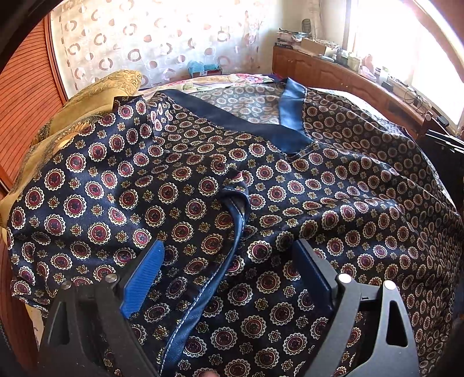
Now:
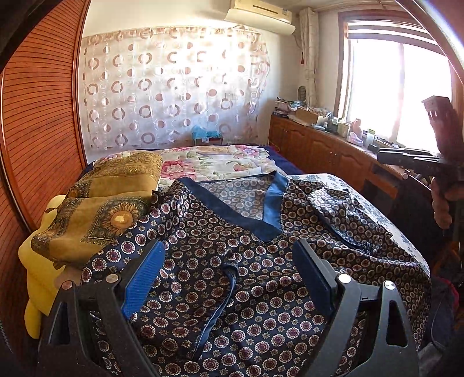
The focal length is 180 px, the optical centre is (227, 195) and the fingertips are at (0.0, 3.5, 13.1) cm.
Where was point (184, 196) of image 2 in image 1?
[166, 105]
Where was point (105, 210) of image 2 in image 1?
[54, 141]
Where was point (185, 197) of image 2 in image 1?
[167, 107]
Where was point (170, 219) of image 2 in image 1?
[135, 127]
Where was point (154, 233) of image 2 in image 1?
[102, 150]
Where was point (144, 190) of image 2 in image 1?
[107, 103]
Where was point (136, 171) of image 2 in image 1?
[101, 89]
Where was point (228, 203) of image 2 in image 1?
[228, 109]
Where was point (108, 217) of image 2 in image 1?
[52, 148]
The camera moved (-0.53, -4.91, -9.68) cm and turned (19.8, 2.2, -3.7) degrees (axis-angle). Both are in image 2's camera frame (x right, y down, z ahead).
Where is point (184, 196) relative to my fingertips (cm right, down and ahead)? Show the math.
Match in image 1: (166, 105)
Lens distortion: too large to triangulate
Estimated depth ≈ 32.1 cm
Right of the camera = (x − centre x) × depth / focal length = (184 − 227) × 32.1 / 180 = -7.7 cm
Down from the camera = (y − centre y) × depth / focal length = (196 − 195) × 32.1 / 180 = 0.2 cm
From the fingertips = (right, down, depth) − fingertips = (-7.7, 0.2, 32.1) − (0.0, 3.5, 13.1) = (-7.7, -3.3, 19.0) cm
If I closed now, would that point be between the fingertips? no
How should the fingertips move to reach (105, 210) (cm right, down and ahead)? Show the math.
Match in image 1: (54, 141)
Lens distortion: too large to triangulate
Estimated depth ≈ 21.5 cm
Right of the camera ≈ -17.5 cm
Down from the camera ≈ 2.1 cm
From the fingertips = (right, down, depth) − fingertips = (-17.5, 2.1, 21.5) − (0.0, 3.5, 13.1) = (-17.5, -1.4, 8.4) cm
If I closed now, would that point be between the fingertips? no
